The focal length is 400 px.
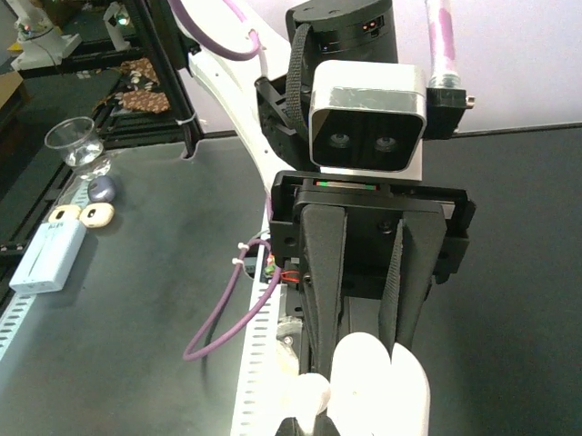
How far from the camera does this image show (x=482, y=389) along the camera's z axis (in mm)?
400

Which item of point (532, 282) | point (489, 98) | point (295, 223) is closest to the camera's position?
point (295, 223)

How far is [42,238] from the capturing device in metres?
0.622

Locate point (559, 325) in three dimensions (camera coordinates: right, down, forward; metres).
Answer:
(0.299, 0.120, 0.429)

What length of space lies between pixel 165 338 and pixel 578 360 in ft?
1.545

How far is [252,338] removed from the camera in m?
0.486

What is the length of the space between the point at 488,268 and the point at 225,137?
1.735 feet

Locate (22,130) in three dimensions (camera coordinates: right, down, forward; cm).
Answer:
(-174.8, -57.1, 256.9)

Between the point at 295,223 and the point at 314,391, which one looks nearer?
the point at 314,391

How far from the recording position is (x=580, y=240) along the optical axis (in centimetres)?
49.5

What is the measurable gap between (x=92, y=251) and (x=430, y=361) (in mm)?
523

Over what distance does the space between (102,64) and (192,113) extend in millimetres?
585

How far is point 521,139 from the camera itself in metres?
0.639

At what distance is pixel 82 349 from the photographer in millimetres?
512

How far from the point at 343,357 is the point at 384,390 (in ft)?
0.068

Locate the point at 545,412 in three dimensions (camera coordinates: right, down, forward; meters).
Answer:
(0.249, 0.191, 0.376)

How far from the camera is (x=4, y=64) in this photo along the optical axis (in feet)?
10.855

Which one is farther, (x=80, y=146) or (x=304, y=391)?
(x=80, y=146)

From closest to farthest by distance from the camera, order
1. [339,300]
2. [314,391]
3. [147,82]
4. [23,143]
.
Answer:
1. [314,391]
2. [339,300]
3. [147,82]
4. [23,143]

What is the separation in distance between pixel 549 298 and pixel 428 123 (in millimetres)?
406

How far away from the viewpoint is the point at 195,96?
74.3 cm

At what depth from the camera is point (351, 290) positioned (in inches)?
8.43

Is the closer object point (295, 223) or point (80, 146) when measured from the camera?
point (295, 223)
